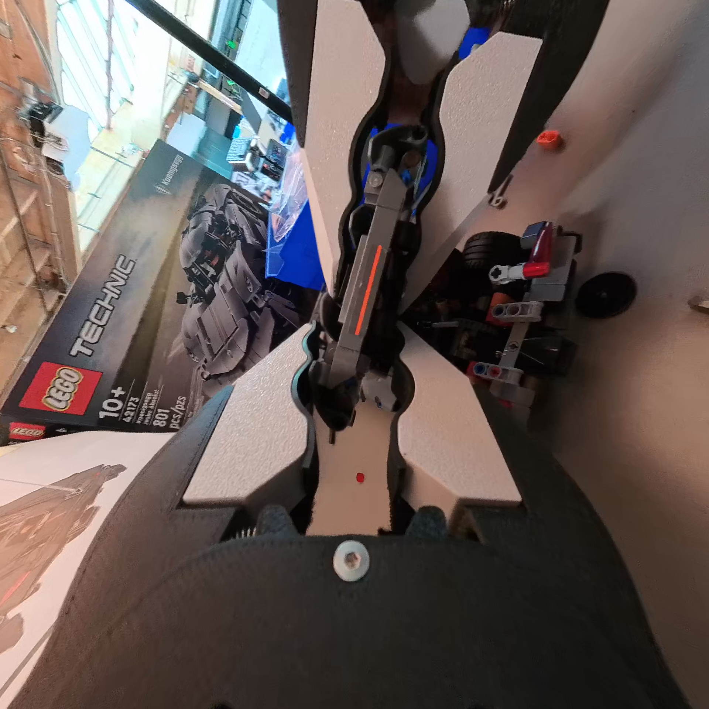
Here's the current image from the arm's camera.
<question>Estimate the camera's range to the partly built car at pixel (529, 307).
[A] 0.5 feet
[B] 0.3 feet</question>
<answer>A</answer>
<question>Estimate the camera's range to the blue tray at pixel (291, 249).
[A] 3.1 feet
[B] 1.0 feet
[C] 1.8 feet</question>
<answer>B</answer>
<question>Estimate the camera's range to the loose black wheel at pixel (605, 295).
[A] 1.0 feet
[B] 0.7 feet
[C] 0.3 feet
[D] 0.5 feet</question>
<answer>D</answer>
